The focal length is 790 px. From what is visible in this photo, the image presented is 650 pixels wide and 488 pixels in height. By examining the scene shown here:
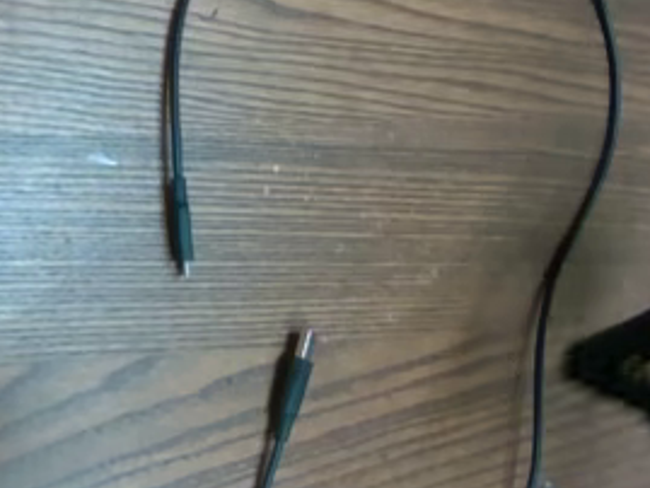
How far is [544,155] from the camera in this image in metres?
0.437

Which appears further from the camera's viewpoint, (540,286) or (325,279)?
(540,286)

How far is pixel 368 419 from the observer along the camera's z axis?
374mm

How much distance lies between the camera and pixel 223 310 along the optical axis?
336mm

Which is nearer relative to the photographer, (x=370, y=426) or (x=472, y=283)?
(x=370, y=426)

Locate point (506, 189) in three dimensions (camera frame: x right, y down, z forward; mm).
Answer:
(88, -27, 423)

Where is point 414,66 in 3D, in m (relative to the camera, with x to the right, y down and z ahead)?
(0.041, -0.085, 0.395)

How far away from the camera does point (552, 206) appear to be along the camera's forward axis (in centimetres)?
43.8

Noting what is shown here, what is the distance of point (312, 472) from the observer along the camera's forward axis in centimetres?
35.7

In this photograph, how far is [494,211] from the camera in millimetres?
418

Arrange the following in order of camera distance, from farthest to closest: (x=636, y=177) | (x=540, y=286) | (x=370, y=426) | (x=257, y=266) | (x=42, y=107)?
(x=636, y=177) → (x=540, y=286) → (x=370, y=426) → (x=257, y=266) → (x=42, y=107)

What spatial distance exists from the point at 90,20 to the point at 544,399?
0.964 ft

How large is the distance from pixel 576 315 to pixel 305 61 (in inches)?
7.90

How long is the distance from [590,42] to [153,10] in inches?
9.82

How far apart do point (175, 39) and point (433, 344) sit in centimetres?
18.8

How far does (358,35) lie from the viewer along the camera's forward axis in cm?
37.9

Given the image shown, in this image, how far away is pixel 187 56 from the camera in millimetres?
331
